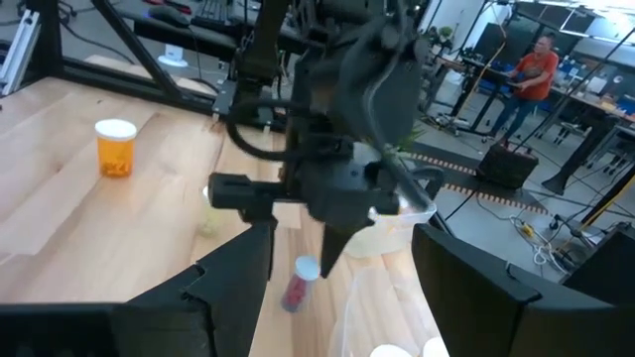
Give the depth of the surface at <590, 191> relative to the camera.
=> about 13.1 ft
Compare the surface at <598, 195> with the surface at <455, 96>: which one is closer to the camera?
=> the surface at <598, 195>
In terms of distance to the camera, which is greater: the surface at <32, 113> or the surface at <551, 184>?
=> the surface at <551, 184>
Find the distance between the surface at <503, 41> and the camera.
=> about 13.3 ft
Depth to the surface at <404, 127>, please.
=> about 0.6 ft
